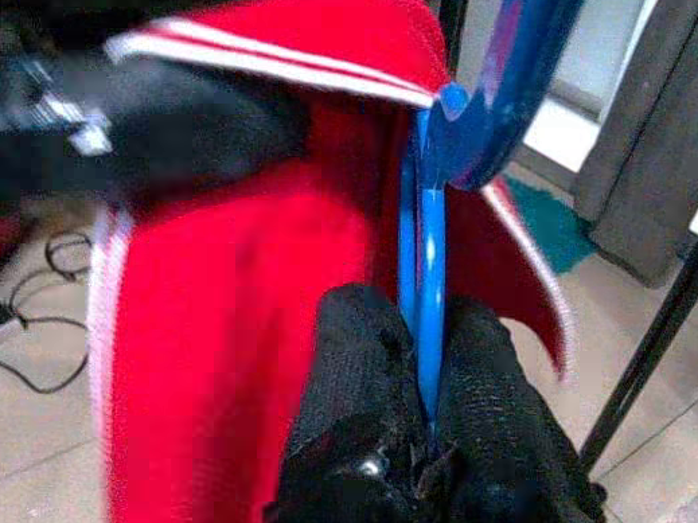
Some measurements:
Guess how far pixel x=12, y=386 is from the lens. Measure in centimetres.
Its depth is about 100.8 centimetres.
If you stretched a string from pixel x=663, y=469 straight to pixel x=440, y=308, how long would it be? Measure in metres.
1.083 metres or so.
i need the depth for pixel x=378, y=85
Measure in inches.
It's roughly 4.2 inches from the lens.
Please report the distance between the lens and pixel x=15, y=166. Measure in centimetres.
About 11.8 centimetres from the camera.
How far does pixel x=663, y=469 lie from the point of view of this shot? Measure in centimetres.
It's 94.4 centimetres away.
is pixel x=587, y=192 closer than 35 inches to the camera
No
